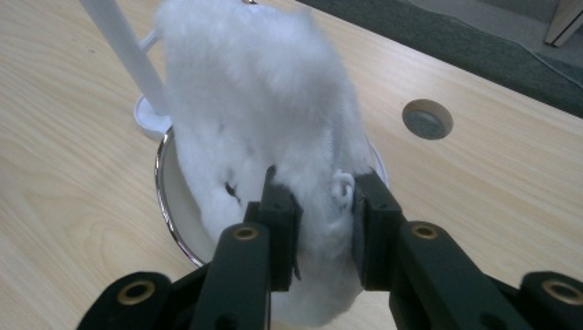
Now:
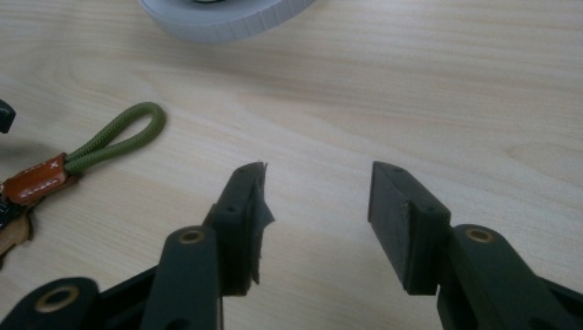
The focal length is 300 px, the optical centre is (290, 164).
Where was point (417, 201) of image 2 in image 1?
on the gripper
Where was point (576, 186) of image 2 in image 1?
out of view
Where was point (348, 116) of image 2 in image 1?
out of view
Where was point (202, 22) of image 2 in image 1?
hidden
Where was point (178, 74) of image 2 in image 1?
hidden
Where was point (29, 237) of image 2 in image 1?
out of view
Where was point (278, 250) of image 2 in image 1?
out of view
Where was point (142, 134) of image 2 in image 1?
out of view
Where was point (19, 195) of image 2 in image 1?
out of view
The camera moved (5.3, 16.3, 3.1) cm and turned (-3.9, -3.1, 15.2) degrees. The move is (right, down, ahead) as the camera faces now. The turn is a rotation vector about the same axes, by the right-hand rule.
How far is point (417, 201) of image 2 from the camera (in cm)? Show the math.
Same point in image 1: it moves with the camera, so can't triangulate
Depth ≈ 7.6 cm
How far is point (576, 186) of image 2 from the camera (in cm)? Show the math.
Same point in image 1: out of view, so can't triangulate
Depth ≈ 13.4 cm
